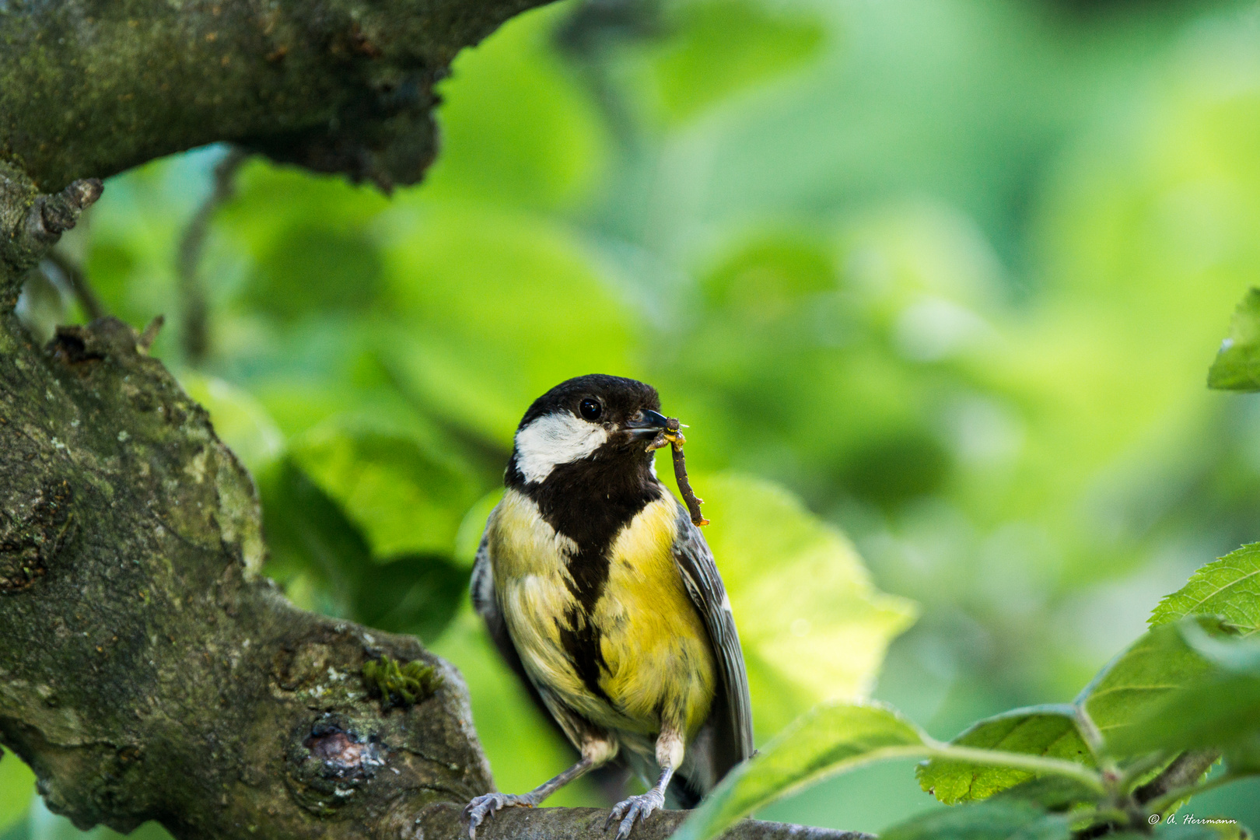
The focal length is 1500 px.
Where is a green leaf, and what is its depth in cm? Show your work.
Pixel: (796, 598)
Opposite edges: (699, 429), (848, 699)
Size in the image = √((848 - 699)² + (699 - 429)²) = 308 px
Actual size ≈ 7.4 cm
Depth = focal length · actual size / size in the image = 1500 · 7.4 / 308 = 36.0 cm
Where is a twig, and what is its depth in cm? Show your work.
Pixel: (194, 257)
Opposite edges: (187, 360), (235, 146)
Size in the image = √((235 - 187)² + (360 - 146)²) = 219 px
Actual size ≈ 6.7 cm
Depth = focal length · actual size / size in the image = 1500 · 6.7 / 219 = 45.9 cm
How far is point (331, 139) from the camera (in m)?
0.365
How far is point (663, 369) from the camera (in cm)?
50.6
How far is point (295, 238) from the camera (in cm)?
46.8
